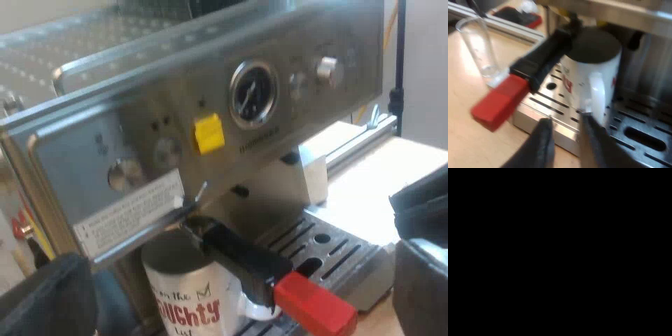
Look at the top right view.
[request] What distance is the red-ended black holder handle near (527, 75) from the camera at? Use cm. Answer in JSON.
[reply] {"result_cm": 18.0}
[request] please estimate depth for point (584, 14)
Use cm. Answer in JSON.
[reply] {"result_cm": 18.1}
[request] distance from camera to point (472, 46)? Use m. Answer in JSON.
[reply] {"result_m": 0.401}
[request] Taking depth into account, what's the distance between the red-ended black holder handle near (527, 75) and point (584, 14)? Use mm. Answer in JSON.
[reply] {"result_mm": 71}
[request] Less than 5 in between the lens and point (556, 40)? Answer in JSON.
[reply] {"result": false}
